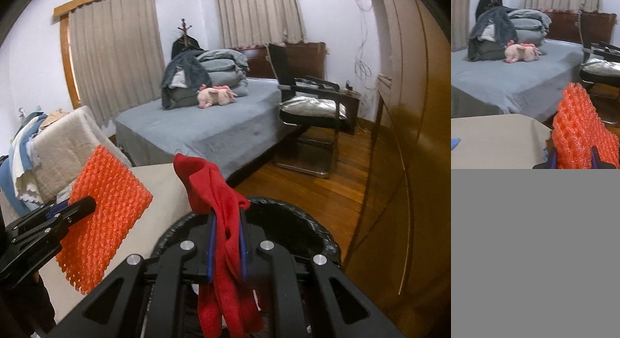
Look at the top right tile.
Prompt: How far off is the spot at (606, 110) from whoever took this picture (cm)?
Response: 142.4 centimeters.

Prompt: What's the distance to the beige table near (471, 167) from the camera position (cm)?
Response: 32.5 centimeters.

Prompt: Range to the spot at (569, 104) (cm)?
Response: 13.0 centimeters.

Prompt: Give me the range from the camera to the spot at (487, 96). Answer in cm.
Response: 79.5 centimeters.

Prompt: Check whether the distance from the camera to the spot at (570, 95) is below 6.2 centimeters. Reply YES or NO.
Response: NO.

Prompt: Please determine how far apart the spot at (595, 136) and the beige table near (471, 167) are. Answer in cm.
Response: 33.3 centimeters.

